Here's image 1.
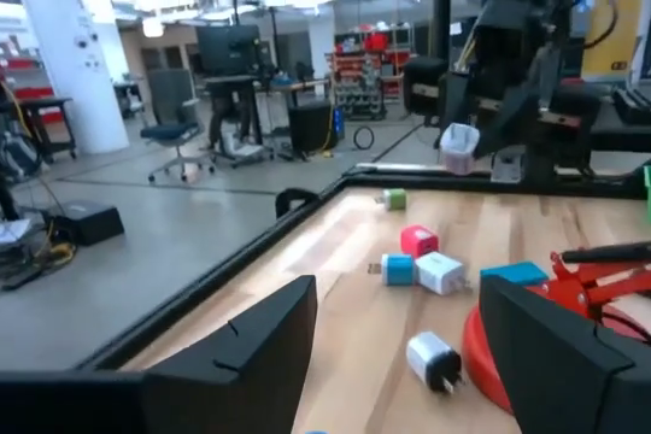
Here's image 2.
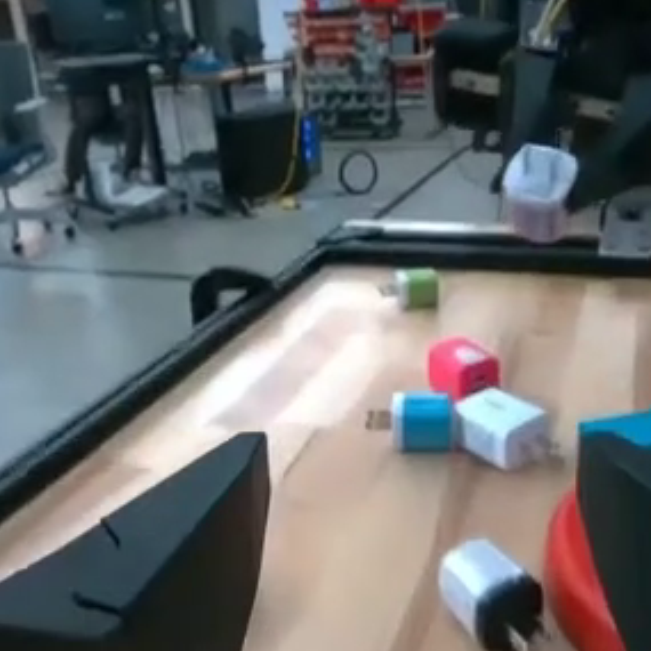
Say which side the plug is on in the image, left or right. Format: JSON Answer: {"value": "right"}
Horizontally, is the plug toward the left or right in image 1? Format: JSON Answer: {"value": "right"}
